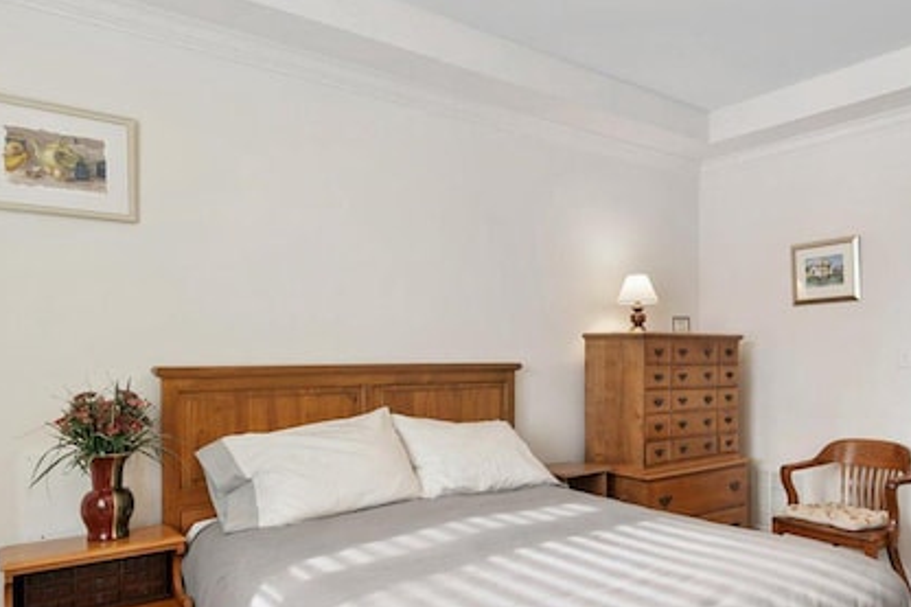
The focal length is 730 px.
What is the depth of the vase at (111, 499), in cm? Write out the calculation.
Edge pixels: (106, 455), (106, 542)
Physical size ≈ 28.7 cm
Size in the image = 542 − 455 = 87 px
Distance = focal length × physical size / size in the image = 730 × 28.7 / 87 = 240.8 cm
